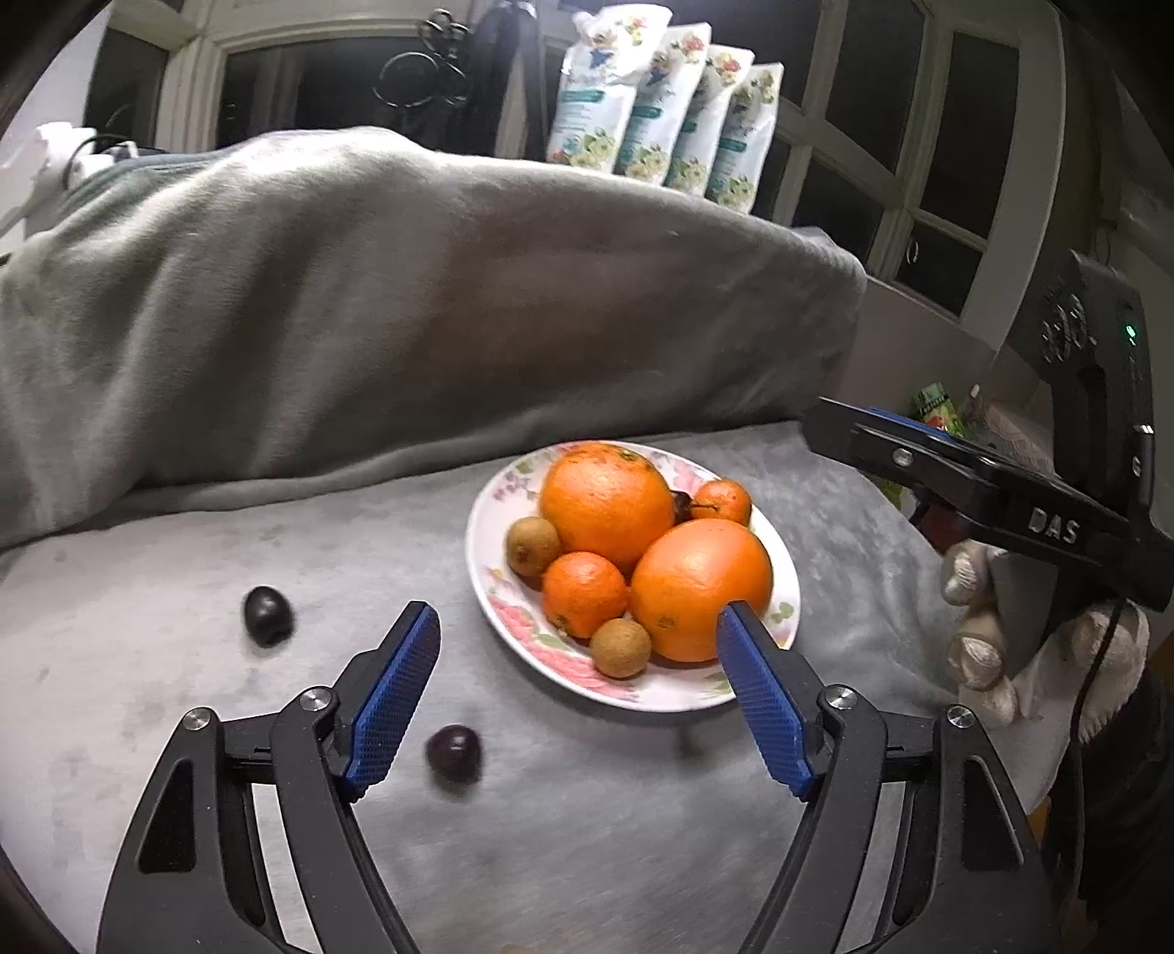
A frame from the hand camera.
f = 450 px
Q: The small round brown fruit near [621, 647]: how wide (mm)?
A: I'd put it at 25 mm.
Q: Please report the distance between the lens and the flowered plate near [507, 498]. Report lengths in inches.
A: Roughly 9.7 in.
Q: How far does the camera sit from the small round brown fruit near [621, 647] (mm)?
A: Approximately 172 mm.
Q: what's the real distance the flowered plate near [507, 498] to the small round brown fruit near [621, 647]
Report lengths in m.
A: 0.109 m
